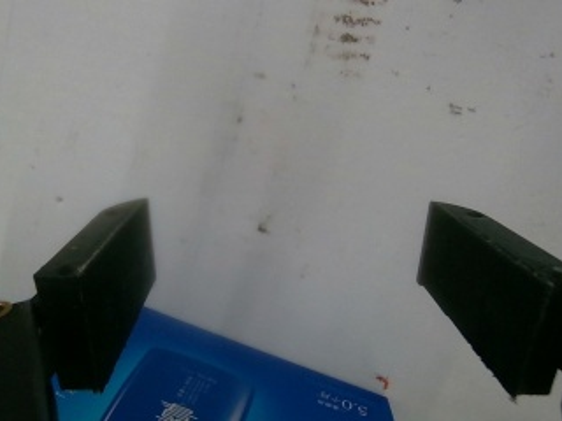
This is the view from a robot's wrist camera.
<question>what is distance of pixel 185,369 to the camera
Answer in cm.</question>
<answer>The distance from the camera to pixel 185,369 is 21.5cm.</answer>
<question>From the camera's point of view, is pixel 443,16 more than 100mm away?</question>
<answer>yes</answer>
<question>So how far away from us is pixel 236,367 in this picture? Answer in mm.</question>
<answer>From the viewpoint of this photo, pixel 236,367 is 237mm away.</answer>
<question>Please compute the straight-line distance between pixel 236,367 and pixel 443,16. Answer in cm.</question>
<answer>In the real scene, pixel 236,367 and pixel 443,16 are separated by 25.2cm, point to point.</answer>
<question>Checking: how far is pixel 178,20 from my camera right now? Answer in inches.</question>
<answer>Pixel 178,20 lies at roughly 9.9in from the camera.</answer>
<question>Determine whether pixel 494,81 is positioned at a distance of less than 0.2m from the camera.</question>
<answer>no</answer>
